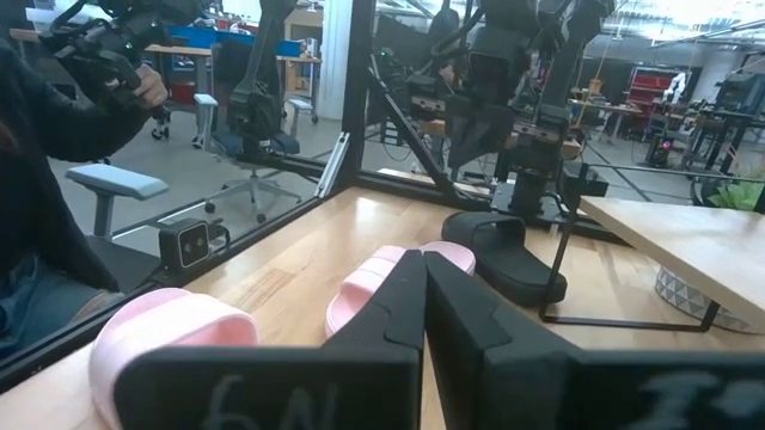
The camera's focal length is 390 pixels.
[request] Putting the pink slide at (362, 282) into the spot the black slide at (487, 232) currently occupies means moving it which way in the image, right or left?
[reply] right
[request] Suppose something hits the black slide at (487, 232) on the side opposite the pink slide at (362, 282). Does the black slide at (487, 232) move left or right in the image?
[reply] left
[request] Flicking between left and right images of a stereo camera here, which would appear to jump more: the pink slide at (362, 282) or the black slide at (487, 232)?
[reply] the pink slide
